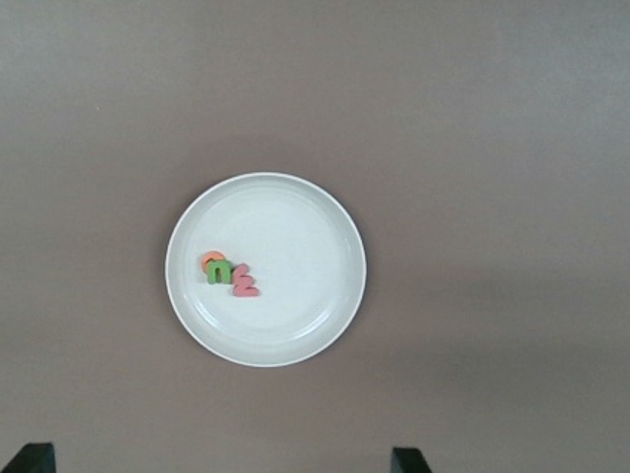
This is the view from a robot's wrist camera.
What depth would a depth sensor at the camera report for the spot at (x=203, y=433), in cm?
61.5 cm.
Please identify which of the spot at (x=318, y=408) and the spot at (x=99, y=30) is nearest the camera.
The spot at (x=99, y=30).
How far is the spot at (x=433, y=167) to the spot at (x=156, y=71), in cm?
28.7 cm.
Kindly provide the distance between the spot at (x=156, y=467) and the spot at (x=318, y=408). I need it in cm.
19.5 cm.
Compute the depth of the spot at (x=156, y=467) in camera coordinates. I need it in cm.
61.8 cm.
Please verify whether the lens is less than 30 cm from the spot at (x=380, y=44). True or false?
False.
